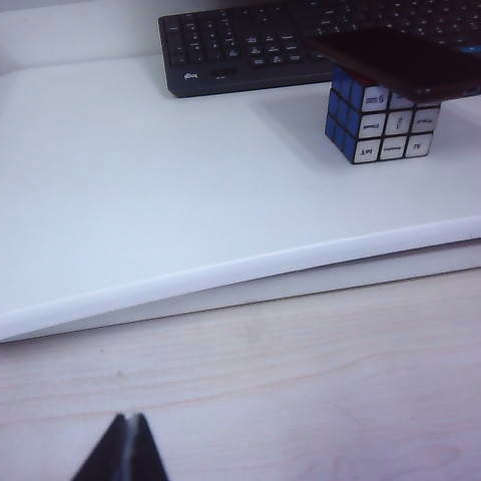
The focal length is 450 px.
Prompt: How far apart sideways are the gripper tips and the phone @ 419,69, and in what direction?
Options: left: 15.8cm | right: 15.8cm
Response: right: 15.8cm

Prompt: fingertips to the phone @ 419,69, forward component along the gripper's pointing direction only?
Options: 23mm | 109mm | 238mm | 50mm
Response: 238mm

